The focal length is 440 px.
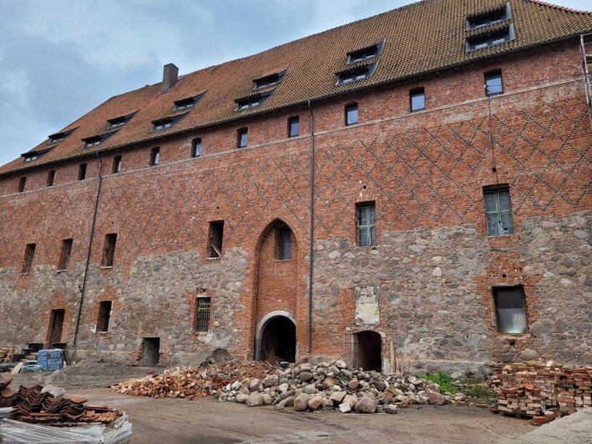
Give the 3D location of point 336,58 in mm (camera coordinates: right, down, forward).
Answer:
(1657, -6611, 17953)

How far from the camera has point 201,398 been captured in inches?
436

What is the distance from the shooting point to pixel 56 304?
19297 mm

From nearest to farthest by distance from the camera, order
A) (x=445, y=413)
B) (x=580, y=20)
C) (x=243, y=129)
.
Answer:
(x=445, y=413) → (x=580, y=20) → (x=243, y=129)

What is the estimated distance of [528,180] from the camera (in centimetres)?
1188

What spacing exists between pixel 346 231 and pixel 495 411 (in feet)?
21.3

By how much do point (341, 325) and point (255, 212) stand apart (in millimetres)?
5163

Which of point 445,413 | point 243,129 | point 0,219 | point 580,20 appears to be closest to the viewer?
point 445,413

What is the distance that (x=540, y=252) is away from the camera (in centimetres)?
1130

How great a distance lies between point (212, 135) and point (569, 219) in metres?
12.6

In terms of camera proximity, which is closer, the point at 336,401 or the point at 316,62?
the point at 336,401

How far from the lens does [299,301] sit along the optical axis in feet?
46.3

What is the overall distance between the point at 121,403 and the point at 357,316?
6.67 metres

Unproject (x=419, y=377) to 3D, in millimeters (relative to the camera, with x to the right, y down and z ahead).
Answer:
(3210, 4045, 11516)

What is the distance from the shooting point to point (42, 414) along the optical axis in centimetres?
489

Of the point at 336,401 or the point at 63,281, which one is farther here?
the point at 63,281

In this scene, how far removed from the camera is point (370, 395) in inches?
375

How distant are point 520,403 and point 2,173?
2527 centimetres

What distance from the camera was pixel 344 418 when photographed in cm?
845

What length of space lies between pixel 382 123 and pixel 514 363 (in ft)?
26.3

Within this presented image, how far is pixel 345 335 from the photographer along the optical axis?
43.1ft

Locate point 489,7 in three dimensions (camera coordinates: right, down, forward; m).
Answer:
(6.84, -7.59, 15.65)

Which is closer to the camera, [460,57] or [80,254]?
[460,57]
